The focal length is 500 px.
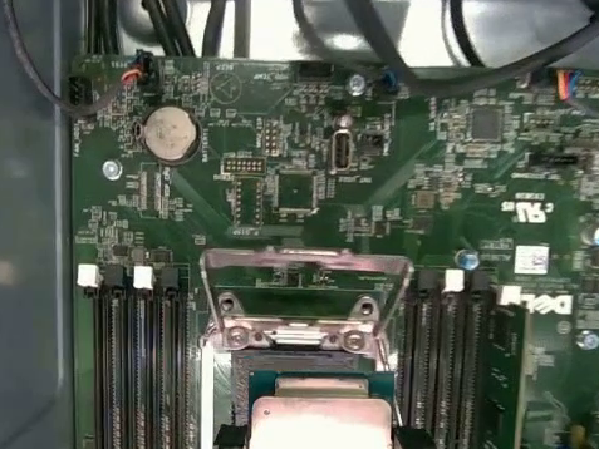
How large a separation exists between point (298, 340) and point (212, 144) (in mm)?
85

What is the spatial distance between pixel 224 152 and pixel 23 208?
0.076 metres

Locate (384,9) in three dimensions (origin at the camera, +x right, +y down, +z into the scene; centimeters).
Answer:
(3.6, -9.0, 21.2)

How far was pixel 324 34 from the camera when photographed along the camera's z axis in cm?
21.2

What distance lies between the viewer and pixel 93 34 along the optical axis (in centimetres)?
21.0

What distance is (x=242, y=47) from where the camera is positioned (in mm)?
213

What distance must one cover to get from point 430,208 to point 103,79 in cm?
14.0

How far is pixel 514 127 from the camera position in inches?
7.95

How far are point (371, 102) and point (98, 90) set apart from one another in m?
0.108

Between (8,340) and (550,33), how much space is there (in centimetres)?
24.1

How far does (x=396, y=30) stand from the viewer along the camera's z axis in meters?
0.213

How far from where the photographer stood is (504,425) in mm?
181

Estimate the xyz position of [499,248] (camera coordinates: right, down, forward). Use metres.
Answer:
(0.082, 0.010, 0.204)

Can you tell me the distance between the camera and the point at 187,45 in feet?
0.685

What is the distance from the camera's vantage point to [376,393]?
0.150 m

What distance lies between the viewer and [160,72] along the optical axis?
19.8cm

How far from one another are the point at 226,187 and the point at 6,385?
104 millimetres

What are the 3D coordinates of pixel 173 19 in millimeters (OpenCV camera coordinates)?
(-52, -84, 207)

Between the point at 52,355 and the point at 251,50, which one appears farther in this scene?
the point at 251,50
